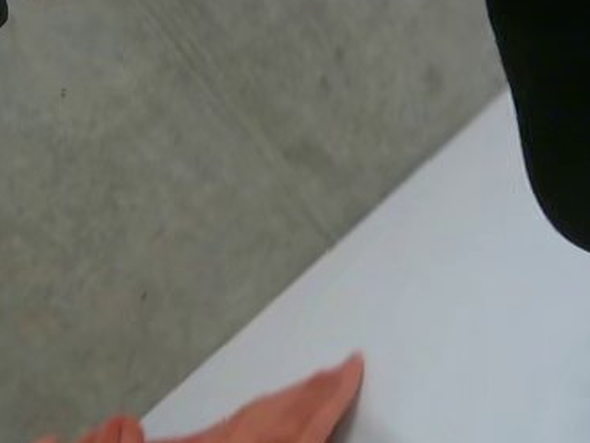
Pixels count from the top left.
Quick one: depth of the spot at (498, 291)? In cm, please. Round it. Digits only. 46
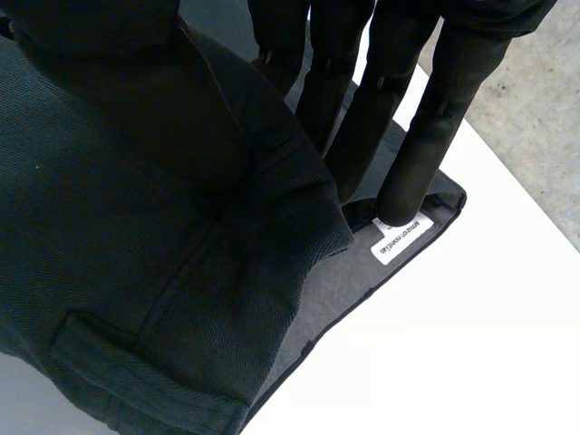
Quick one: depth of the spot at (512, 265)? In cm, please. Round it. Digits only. 41
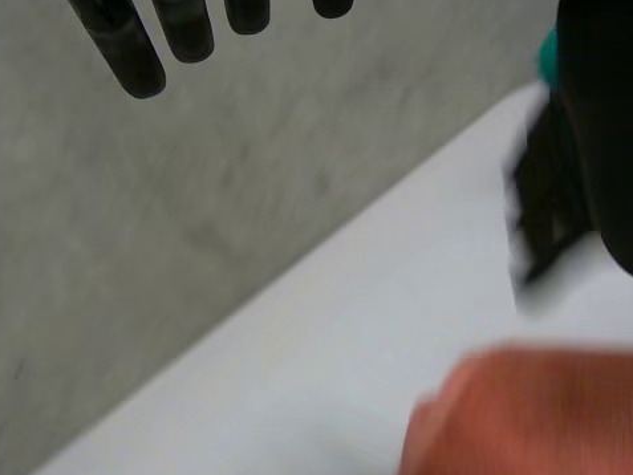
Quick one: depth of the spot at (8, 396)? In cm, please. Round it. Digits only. 57
